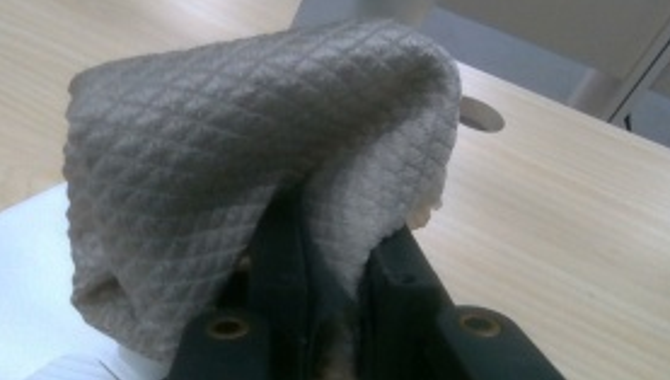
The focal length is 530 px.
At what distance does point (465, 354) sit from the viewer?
0.065 metres

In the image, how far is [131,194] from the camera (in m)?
0.076

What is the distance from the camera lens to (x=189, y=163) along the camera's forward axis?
0.077 m

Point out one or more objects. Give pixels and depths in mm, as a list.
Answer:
- bunched-up beige quilted cloth (257,148): 82 mm

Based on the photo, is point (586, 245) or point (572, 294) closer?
point (572, 294)

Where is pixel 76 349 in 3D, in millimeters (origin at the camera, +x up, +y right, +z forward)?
(-55, -89, 171)

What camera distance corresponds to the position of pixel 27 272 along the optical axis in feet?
0.620

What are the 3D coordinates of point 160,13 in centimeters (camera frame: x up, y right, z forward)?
(14.0, -13.8, 40.8)

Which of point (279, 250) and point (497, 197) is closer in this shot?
point (279, 250)

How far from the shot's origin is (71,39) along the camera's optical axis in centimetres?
34.3

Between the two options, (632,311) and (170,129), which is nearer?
(170,129)

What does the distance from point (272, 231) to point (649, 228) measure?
1.148ft

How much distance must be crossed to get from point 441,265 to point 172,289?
8.40 inches

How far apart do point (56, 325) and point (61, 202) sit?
65 millimetres

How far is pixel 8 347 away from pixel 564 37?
64.32 inches

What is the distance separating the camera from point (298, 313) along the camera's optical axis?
72mm

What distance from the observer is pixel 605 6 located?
146.1 cm

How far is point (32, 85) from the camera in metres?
0.295
